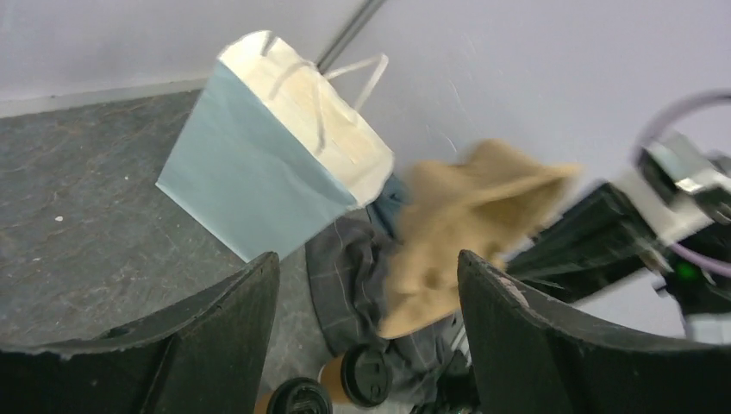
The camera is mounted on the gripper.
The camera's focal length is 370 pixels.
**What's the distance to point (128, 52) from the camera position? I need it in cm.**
Roughly 54.4 centimeters from the viewpoint.

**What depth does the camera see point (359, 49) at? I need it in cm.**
90.5 centimeters, roughly.

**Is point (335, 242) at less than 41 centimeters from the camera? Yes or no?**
no

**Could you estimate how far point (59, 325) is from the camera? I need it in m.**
Its depth is about 0.416 meters.

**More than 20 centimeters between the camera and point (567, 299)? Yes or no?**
yes

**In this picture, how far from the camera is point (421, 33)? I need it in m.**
0.815 meters or so.

